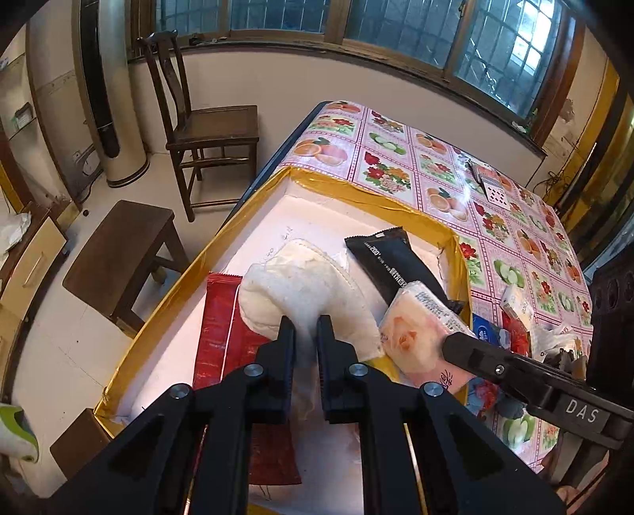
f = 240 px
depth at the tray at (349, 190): 27.7 cm
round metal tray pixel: not in this picture
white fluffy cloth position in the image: (293, 285)
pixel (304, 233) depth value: 26.5 cm
